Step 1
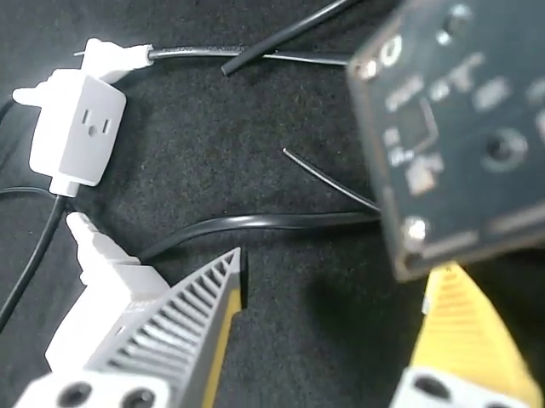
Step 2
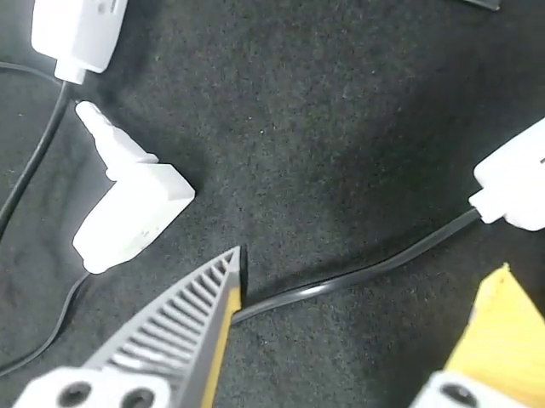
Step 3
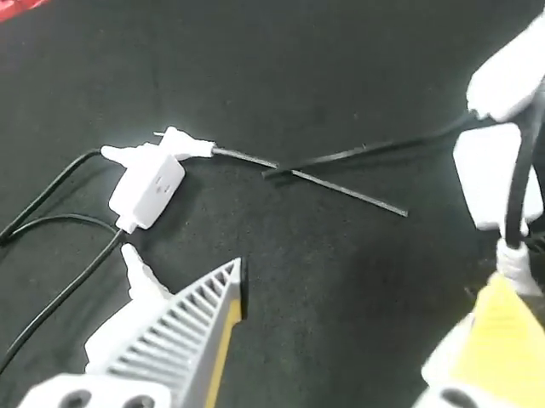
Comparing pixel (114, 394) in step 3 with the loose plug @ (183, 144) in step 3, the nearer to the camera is pixel (114, 394) in step 3.
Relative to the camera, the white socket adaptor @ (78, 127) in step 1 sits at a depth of 17.9 cm.
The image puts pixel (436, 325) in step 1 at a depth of 9.6 cm.
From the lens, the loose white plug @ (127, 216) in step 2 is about 16.1 cm away.
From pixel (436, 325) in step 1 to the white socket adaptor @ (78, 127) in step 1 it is 16.8 cm.
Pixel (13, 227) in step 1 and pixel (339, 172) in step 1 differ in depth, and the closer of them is pixel (339, 172) in step 1.
